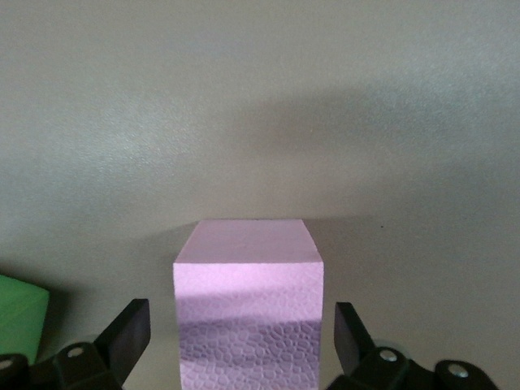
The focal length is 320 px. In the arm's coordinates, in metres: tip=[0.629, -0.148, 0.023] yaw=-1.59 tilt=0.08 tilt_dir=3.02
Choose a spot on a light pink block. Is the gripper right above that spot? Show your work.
Light pink block: at (247, 301)
Spot straight below the gripper: (242, 317)
Error right in the picture ≈ 0.005 m
Error up in the picture ≈ 0.028 m
Picture right, in the arm's axes = (cos(yaw), sin(yaw)) = (cos(-1.59), sin(-1.59)) = (-0.019, -1.000)
Picture up, in the arm's axes = (-sin(yaw), cos(yaw)) = (1.000, -0.019)
Move = error right × picture right + error up × picture up = 0.005 × (-0.019, -1.000) + 0.028 × (1.000, -0.019) = (0.028, -0.006) m
Goal = tip + move = (0.629, -0.148) + (0.028, -0.006) = (0.657, -0.154) m
Length of the move = √(0.028² + (-0.006)²) = 0.029 m
Lined up (within 0.02 m)? 0.029 ≥ 0.02, so no
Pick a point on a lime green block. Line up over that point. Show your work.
Lime green block: at (20, 312)
Spot straight below the gripper: (242, 317)
Error right in the picture ≈ -0.120 m
Error up in the picture ≈ 0.003 m
Picture right, in the arm's axes = (cos(yaw), sin(yaw)) = (cos(-1.59), sin(-1.59)) = (-0.019, -1.000)
Picture up, in the arm's axes = (-sin(yaw), cos(yaw)) = (1.000, -0.019)
Move = error right × picture right + error up × picture up = -0.120 × (-0.019, -1.000) + 0.003 × (1.000, -0.019) = (0.005, 0.120) m
Goal = tip + move = (0.629, -0.148) + (0.005, 0.120) = (0.634, -0.028) m
Length of the move = √(0.005² + 0.120²) = 0.120 m
Lined up already (within 0.02 m)? 0.120 ≥ 0.02, so no
